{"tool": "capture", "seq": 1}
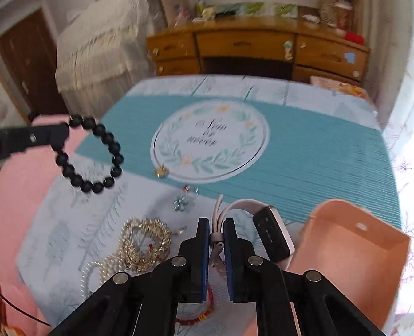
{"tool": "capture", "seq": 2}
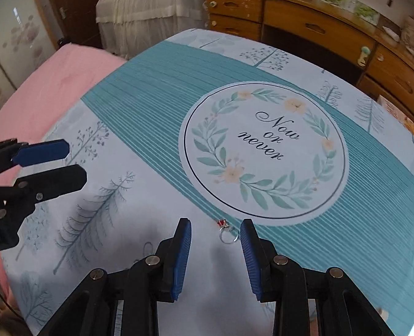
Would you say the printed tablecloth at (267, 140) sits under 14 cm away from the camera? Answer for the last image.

no

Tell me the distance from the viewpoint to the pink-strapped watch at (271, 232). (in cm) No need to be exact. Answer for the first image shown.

11 cm

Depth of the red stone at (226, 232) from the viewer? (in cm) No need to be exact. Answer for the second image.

16 cm

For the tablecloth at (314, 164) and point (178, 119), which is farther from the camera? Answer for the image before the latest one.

point (178, 119)

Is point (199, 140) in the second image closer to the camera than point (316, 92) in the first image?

yes

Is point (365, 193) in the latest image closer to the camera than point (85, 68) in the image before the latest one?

yes

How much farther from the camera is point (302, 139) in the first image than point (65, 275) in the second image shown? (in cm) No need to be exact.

13 cm

